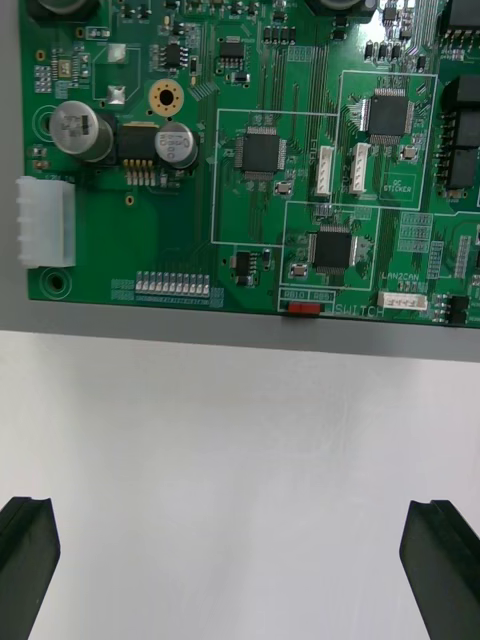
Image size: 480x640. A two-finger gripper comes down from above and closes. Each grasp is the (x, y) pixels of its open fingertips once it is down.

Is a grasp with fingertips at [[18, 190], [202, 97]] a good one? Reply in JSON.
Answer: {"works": false, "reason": "blocked"}

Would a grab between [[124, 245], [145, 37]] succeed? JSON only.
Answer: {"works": true}

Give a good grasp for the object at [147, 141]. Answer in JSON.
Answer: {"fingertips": [[43, 106], [222, 167]]}

